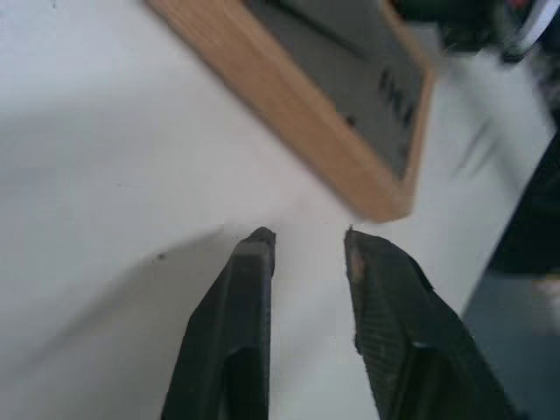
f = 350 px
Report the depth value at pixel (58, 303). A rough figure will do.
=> roughly 8 centimetres
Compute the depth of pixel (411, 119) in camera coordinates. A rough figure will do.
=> roughly 19 centimetres
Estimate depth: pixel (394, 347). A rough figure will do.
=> roughly 6 centimetres
